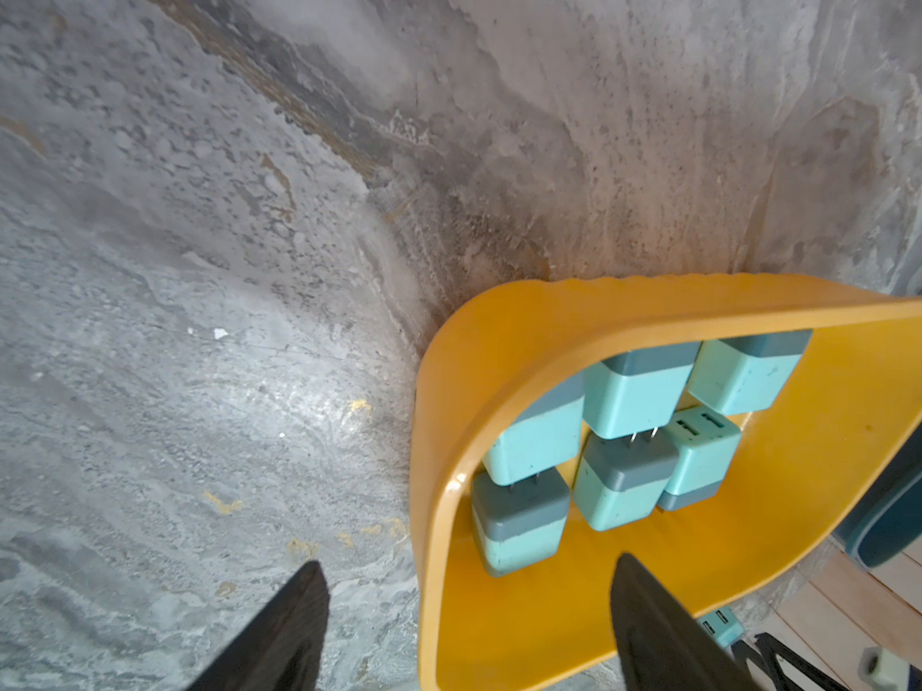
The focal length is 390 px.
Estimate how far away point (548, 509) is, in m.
0.163
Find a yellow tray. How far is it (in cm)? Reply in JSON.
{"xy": [511, 631], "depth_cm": 16.7}
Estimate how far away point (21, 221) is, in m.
0.092
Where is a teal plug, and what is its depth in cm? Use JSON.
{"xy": [741, 372], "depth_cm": 17.7}
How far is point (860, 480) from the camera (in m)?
0.198
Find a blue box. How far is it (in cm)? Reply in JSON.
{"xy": [538, 442], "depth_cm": 14.8}
